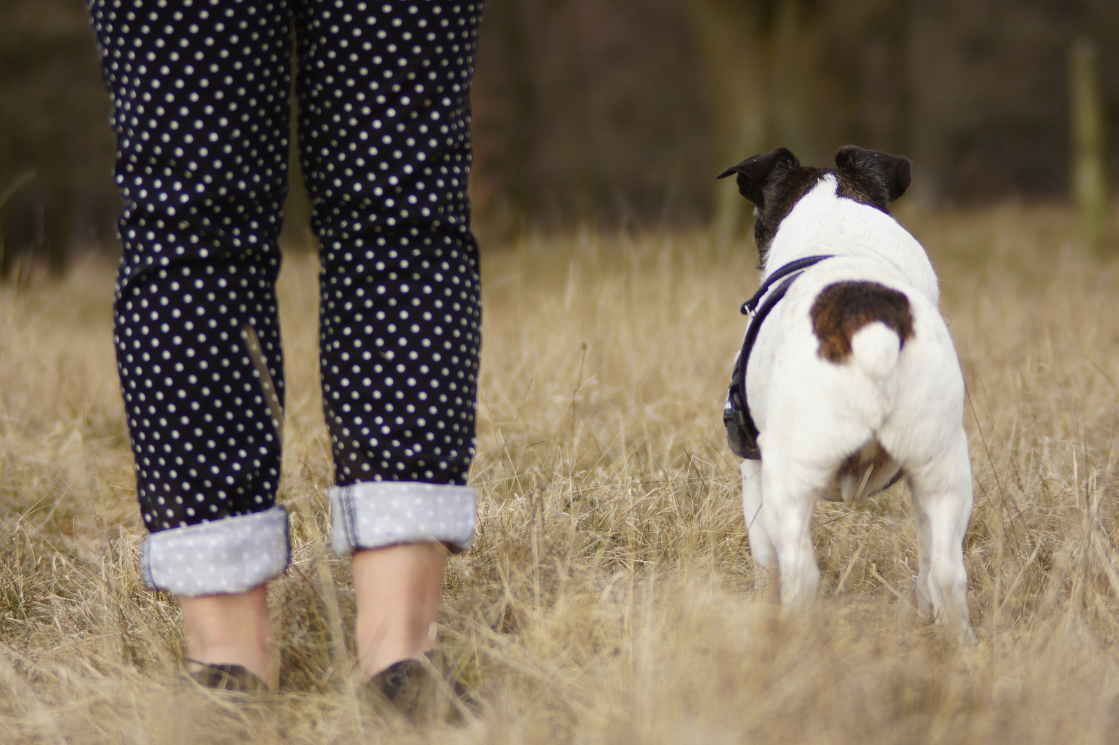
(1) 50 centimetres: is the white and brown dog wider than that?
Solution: No
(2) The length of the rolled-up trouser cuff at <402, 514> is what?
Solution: 13.0 centimetres
